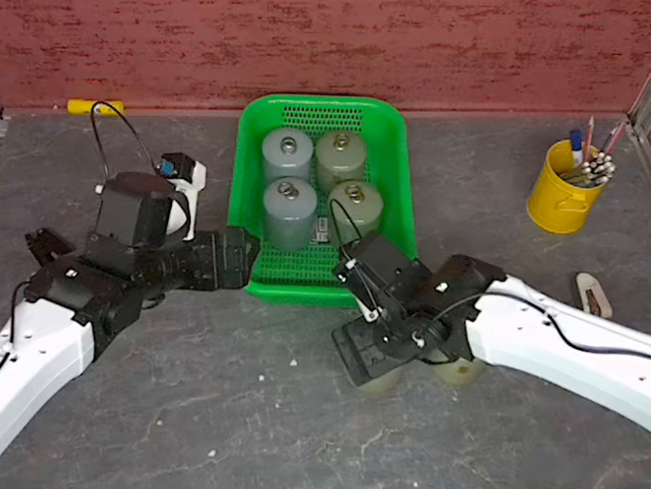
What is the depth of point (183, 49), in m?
1.16
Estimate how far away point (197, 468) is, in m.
0.85
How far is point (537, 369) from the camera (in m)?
0.55
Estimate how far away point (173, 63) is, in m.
1.18
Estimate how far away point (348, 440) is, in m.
0.87
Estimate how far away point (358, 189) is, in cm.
100.5
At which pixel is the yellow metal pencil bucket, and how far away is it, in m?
(556, 203), 1.018 m
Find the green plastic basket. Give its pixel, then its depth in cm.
(381, 122), 111.1 cm
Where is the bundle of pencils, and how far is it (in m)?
(591, 166), 0.941 m
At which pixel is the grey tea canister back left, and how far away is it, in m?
(286, 152), 1.059 m
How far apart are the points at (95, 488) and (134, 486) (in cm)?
4.7
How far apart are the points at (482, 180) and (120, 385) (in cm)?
65.7
